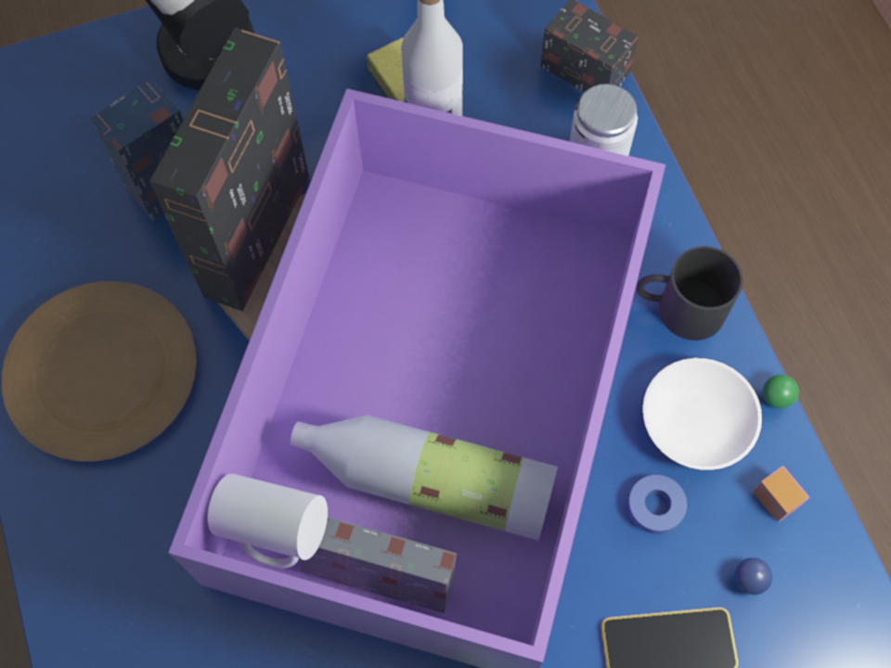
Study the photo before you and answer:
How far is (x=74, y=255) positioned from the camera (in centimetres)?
153.4

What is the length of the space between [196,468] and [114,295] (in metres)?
0.259

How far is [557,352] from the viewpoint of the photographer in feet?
4.827

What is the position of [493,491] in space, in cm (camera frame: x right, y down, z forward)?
(5.4, 17.8, 131.2)

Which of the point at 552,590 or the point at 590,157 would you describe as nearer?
the point at 552,590

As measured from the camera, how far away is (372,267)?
152.0 centimetres

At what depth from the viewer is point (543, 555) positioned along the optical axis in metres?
1.369

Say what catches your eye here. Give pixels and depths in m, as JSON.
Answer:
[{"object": "jar", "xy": [605, 119], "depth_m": 1.479}, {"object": "mug", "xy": [701, 287], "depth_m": 1.506}]

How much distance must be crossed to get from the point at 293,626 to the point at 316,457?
203mm

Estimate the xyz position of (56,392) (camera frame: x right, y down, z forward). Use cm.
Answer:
(-48.8, 7.4, 145.3)

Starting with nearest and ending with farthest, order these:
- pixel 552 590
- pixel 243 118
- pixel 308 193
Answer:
1. pixel 552 590
2. pixel 243 118
3. pixel 308 193

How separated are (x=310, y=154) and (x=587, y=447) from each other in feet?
1.997

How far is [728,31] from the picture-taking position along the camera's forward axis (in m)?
2.579

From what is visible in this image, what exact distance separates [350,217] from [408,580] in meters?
0.514

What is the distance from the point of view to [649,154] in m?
1.590

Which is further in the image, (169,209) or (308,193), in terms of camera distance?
(308,193)

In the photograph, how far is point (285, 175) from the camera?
4.860 ft

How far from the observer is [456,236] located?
5.046ft
